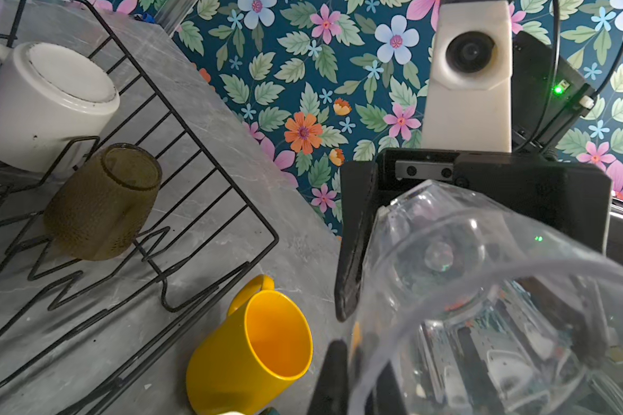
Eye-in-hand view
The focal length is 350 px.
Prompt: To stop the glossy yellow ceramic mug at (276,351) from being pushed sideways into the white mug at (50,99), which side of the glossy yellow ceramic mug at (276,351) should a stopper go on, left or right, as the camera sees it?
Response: left

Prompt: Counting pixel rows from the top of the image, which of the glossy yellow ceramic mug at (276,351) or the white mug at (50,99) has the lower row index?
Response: the white mug

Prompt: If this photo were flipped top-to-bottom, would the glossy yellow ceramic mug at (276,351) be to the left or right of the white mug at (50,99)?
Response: right

